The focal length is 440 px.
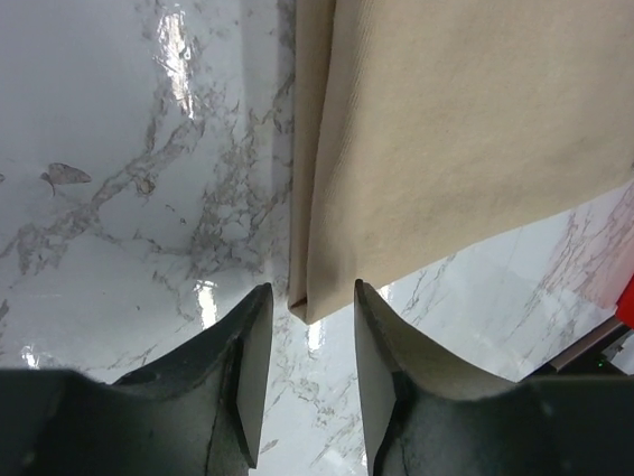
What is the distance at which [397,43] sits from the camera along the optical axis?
113mm

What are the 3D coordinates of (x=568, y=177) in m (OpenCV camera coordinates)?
(0.126, -0.030, 0.219)

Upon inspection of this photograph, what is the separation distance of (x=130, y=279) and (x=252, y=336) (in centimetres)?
4.9

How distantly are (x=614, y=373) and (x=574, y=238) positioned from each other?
324 mm

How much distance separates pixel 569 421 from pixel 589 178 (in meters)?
0.244

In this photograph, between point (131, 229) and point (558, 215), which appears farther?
point (558, 215)

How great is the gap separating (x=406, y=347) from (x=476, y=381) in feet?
0.069

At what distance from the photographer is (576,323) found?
440 millimetres

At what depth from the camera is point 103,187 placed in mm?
110

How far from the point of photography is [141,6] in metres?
0.095

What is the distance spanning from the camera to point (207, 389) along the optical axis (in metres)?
0.066

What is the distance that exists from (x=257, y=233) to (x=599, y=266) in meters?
0.364

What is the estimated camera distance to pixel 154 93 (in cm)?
10.6

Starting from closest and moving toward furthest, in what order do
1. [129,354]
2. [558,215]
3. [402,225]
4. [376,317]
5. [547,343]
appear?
[376,317] < [129,354] < [402,225] < [558,215] < [547,343]

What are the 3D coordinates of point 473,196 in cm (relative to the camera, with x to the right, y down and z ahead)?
(6.4, -1.7, 18.1)

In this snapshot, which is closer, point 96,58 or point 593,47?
point 96,58

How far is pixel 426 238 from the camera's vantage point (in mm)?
177

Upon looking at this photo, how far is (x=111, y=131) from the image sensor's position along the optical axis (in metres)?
0.104

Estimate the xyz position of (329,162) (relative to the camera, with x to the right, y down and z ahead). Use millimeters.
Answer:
(4, -21, 125)

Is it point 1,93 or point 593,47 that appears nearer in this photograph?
point 1,93

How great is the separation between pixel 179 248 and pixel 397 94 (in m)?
0.078

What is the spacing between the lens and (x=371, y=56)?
0.110 meters

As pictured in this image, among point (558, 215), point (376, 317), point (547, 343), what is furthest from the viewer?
point (547, 343)
